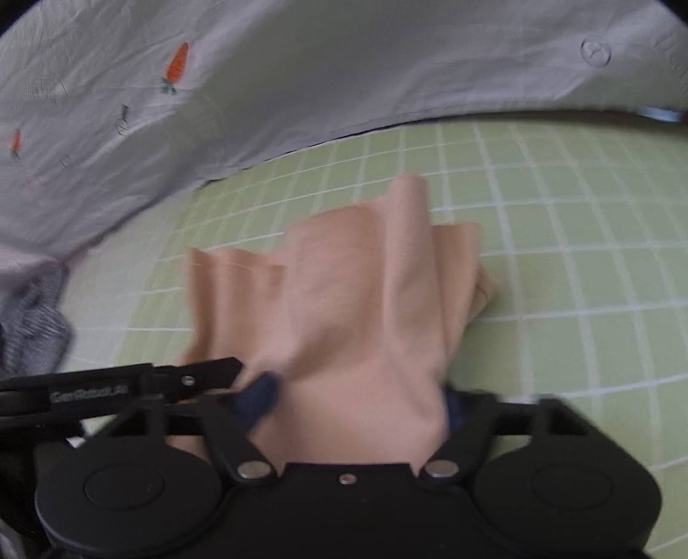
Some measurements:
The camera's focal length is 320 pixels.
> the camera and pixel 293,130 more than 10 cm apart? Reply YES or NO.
YES
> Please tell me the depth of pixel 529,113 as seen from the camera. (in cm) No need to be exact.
26
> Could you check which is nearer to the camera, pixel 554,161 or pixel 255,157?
pixel 554,161
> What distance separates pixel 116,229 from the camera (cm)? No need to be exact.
48
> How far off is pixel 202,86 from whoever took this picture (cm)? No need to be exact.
28
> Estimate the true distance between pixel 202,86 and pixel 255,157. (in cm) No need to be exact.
12
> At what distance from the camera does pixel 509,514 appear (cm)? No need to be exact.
4
